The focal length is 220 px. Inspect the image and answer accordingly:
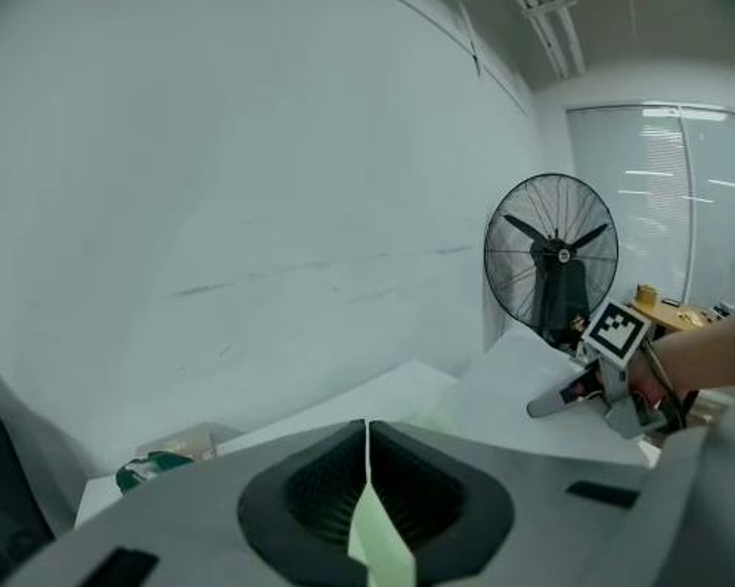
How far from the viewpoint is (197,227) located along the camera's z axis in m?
0.347

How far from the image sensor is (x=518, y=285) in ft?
3.459

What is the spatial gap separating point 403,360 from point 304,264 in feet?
1.506

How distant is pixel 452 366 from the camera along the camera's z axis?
93.5 centimetres

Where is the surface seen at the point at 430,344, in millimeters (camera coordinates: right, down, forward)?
(236, 190, 806)

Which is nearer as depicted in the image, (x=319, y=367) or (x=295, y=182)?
(x=295, y=182)

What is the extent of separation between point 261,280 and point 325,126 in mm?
395

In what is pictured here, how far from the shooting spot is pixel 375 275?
0.609 meters

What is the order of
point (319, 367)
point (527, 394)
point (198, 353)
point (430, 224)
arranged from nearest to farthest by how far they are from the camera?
point (527, 394) → point (198, 353) → point (319, 367) → point (430, 224)

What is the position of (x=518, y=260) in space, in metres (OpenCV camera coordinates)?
(0.782, -0.181, 1.028)

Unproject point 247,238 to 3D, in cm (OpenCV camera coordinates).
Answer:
(-23.7, -11.2, 40.6)

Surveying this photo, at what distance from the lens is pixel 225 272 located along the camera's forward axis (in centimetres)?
38.9

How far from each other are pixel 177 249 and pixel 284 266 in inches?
8.29

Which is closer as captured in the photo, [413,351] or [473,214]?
[413,351]

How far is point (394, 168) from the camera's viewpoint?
0.604 meters

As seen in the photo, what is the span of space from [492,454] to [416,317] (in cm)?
69.1

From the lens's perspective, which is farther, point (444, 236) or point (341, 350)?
point (444, 236)

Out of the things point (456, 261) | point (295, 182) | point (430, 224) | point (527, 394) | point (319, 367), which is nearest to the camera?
point (527, 394)

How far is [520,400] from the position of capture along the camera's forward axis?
27.8 cm

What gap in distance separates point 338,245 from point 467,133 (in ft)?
2.671

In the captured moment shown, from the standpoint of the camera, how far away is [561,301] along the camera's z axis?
932 mm

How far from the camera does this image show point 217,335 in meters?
0.389

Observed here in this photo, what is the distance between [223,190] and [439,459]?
1.626ft
